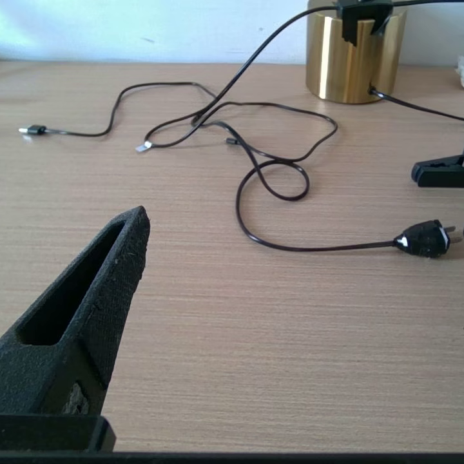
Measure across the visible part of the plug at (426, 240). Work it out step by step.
Real size ≈ 3.0 cm
Endpoints: (422, 223), (431, 257)
Apparent size = √((431 − 422)² + (257 − 223)²) = 35 px
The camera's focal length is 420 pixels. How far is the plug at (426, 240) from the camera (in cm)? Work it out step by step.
Distance = focal length × real size ÷ apparent size = 420 × 3.0 ÷ 35 = 36.0 cm
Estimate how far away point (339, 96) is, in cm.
52.9
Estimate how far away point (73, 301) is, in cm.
8.7
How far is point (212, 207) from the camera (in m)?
0.41
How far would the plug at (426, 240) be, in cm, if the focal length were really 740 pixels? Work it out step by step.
Distance = focal length × real size ÷ apparent size = 740 × 3.0 ÷ 35 = 63.4 cm
